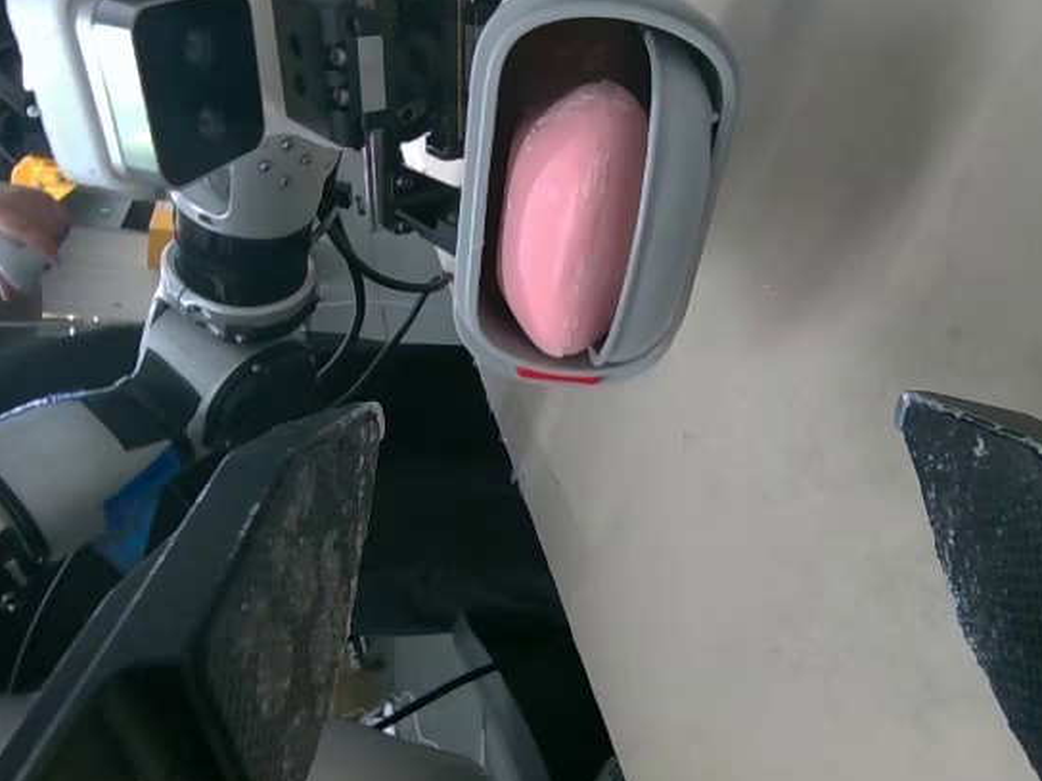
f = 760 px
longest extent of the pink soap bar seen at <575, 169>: 4.4cm
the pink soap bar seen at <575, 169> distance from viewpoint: 11.6cm
